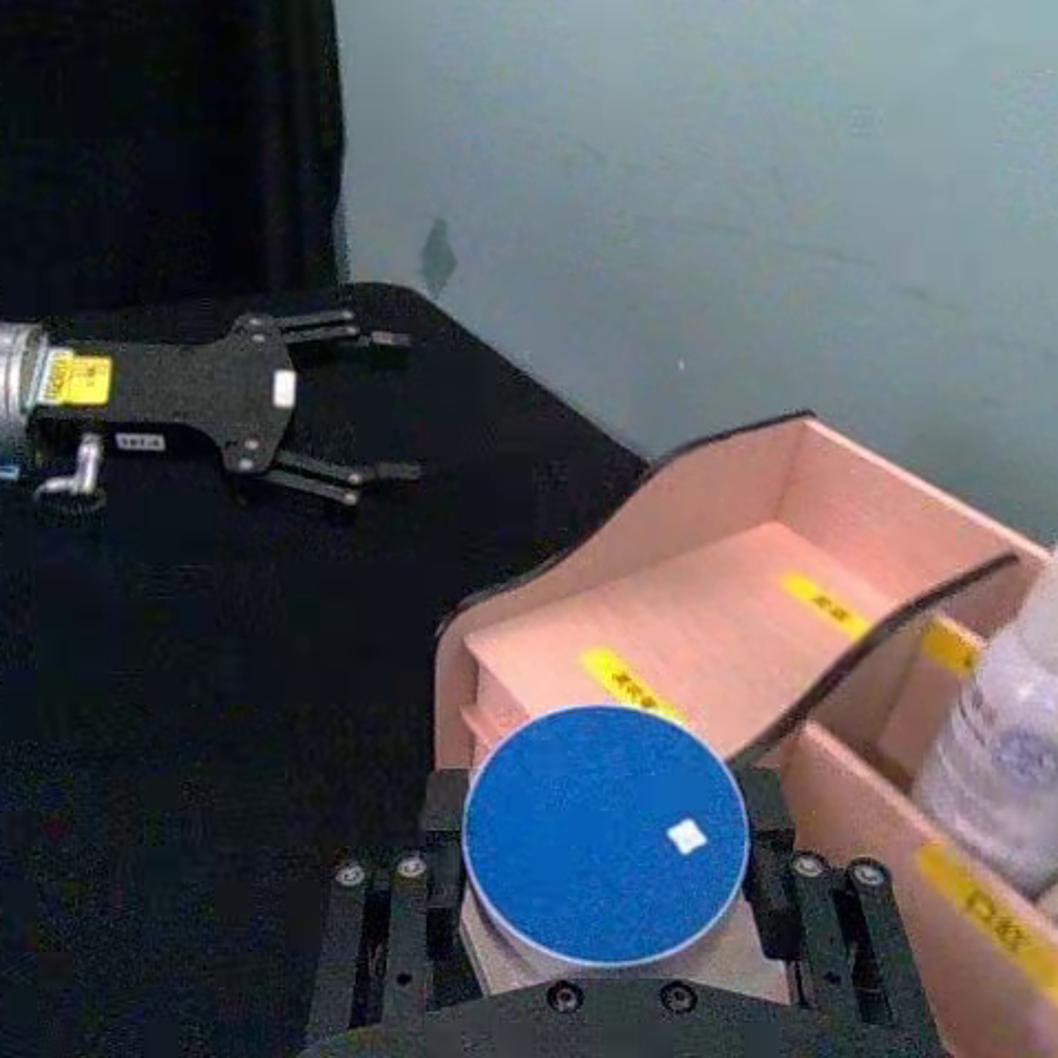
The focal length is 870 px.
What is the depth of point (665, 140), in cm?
53.0
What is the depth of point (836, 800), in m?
0.270
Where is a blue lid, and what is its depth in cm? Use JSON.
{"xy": [604, 816], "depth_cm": 14.1}
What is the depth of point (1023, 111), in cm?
35.6
